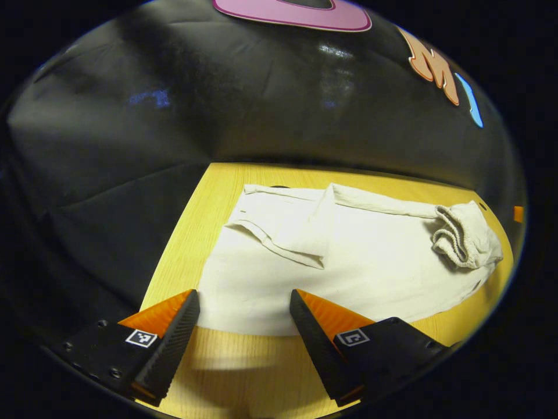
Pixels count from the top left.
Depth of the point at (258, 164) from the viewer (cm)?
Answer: 16.1 cm
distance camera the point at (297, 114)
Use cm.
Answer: 12.5 cm
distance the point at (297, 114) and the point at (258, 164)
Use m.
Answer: 0.061 m
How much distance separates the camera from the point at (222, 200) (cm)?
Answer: 11.7 cm
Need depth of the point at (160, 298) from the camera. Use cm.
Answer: 6.1 cm
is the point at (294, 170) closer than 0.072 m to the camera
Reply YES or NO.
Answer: NO
